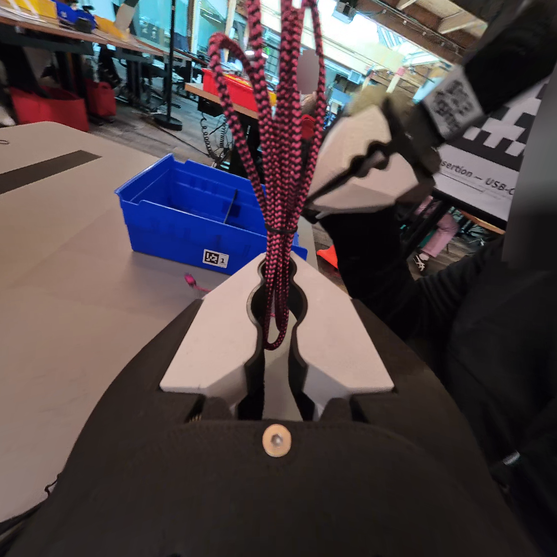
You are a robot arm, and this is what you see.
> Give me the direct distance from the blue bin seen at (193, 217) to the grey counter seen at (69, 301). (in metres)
0.183m
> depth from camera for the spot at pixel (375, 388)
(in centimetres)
6.3cm
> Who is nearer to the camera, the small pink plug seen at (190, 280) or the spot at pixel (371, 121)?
the spot at pixel (371, 121)
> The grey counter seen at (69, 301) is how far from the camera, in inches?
11.3in
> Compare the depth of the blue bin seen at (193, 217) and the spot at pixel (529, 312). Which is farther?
the blue bin seen at (193, 217)
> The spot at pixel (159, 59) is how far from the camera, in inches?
143.0in
